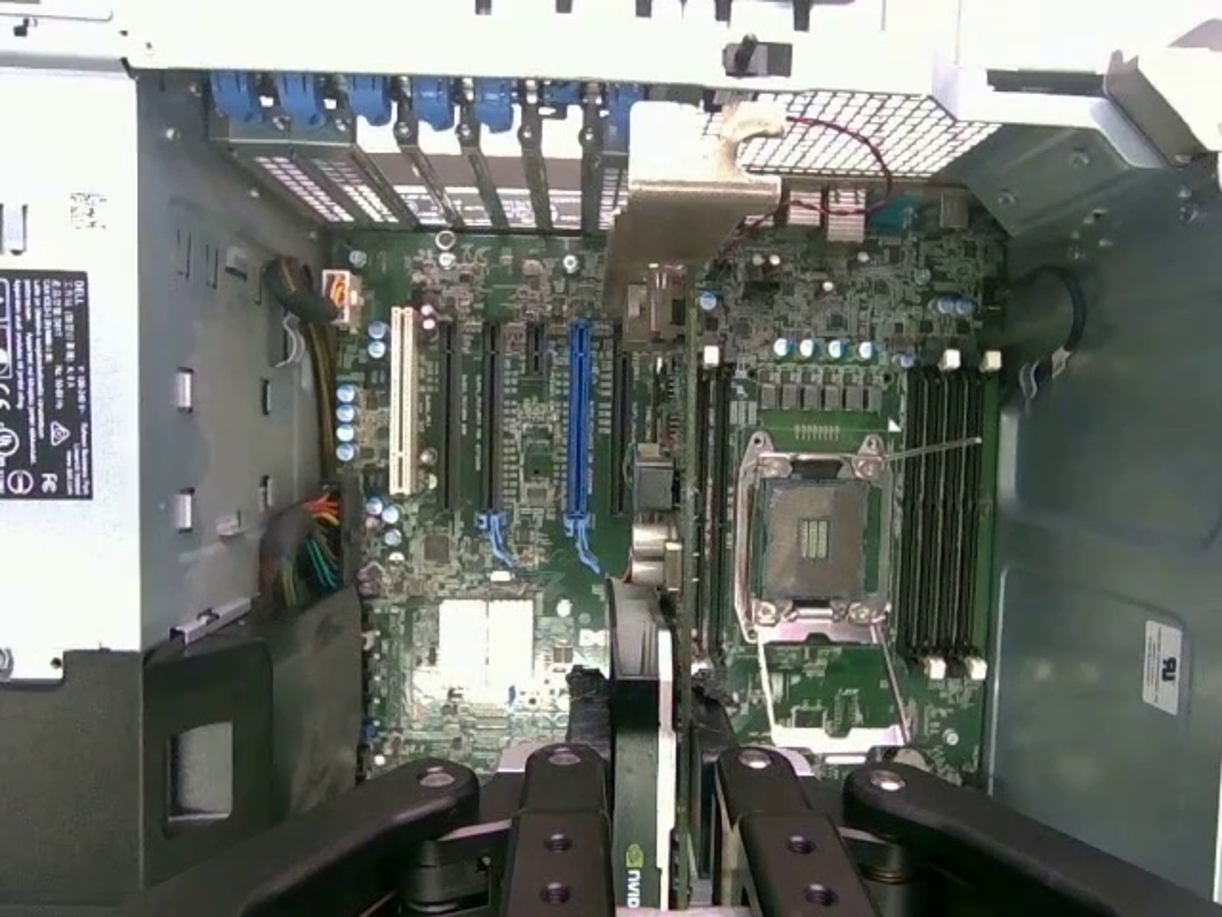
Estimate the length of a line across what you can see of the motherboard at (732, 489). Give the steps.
Actual size ≈ 30.4 cm
Edge pixels: (364, 485), (992, 493)
Size in the image = √((992 - 364)² + (493 - 485)²) = 628 px
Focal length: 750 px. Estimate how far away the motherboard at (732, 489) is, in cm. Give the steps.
Distance = focal length × actual size / size in the image = 750 × 30.4 / 628 = 36.3 cm
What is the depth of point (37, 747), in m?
0.211
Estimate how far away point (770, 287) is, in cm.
35.6
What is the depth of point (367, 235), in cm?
35.2
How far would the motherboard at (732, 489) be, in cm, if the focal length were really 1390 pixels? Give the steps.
Distance = focal length × actual size / size in the image = 1390 × 30.4 / 628 = 67.3 cm
